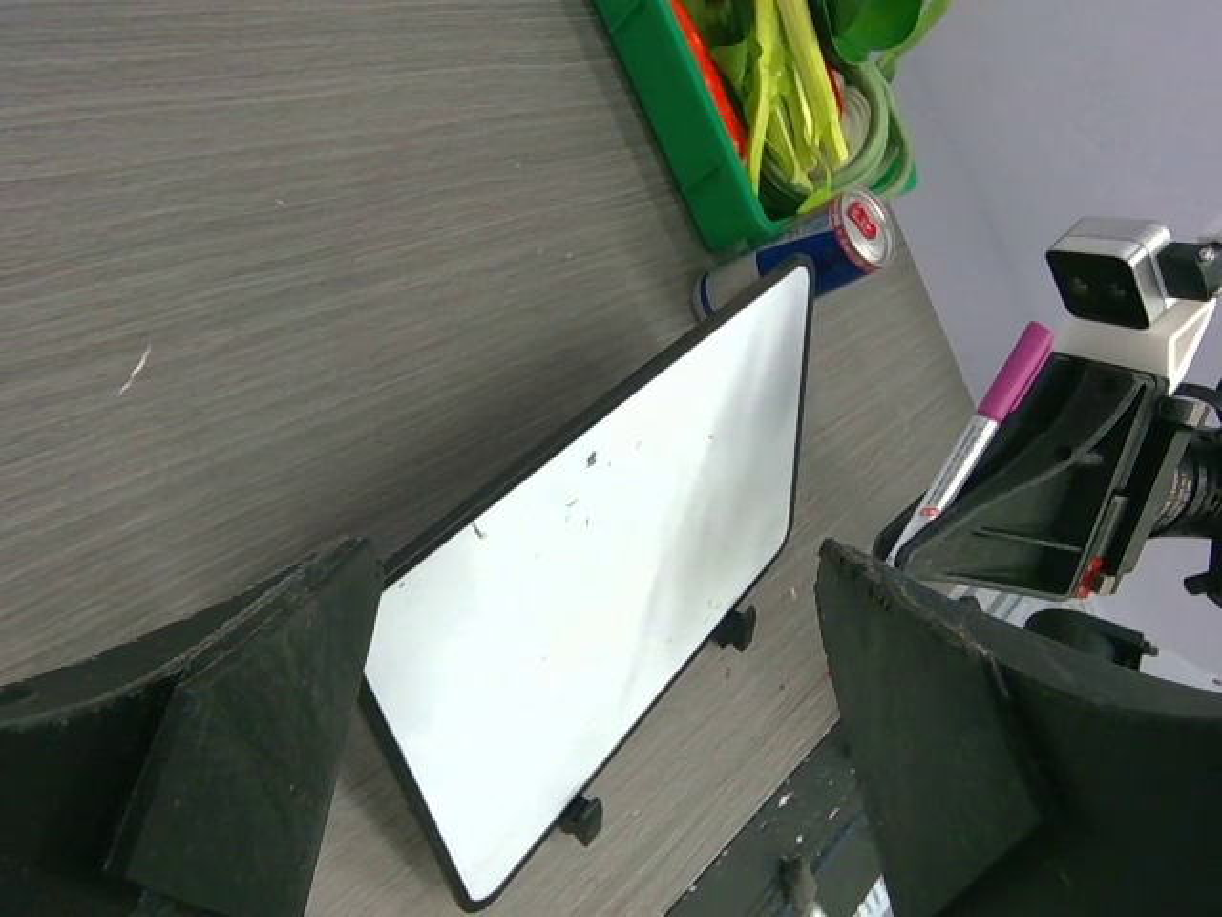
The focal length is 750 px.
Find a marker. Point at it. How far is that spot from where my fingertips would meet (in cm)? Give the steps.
Where the fingertips would meet: pixel (596, 554), depth ~ 14.9 cm
Marker: pixel (1033, 348), depth ~ 30.2 cm
Ahead = object depth - fingertip depth = 30.2 - 14.9 = 15.3 cm
Right of the fingertips ~ 17.4 cm
Down from the fingertips ~ -6.5 cm
Distance = sqrt(ahead**2 + right**2 + down**2) = sqrt(15.3**2 + 17.4**2 + (-6.5)**2) = 24.1 cm
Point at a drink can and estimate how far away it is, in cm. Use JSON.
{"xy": [846, 237], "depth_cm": 43.4}
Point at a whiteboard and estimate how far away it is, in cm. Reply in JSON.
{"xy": [541, 619], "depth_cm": 29.0}
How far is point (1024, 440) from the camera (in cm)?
31.8
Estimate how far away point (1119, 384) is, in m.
0.298
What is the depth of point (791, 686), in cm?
51.6
